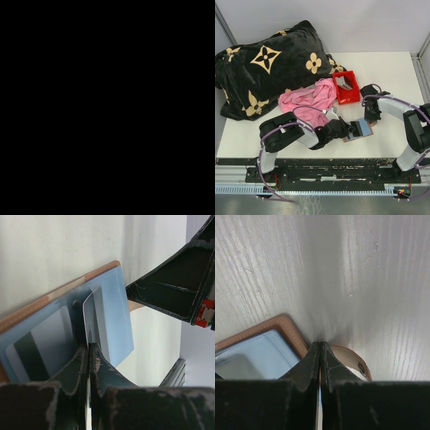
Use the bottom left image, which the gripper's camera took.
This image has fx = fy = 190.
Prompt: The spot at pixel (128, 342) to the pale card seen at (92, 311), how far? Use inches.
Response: About 3.2 in.

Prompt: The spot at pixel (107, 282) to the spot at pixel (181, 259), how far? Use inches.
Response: About 2.6 in.

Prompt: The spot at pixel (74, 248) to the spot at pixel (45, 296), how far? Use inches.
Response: About 1.8 in.

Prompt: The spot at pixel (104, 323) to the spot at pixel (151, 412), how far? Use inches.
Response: About 5.5 in.

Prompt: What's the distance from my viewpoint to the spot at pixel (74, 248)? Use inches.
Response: About 5.5 in.

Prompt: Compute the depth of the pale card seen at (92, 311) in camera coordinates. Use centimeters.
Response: About 15.2 cm.

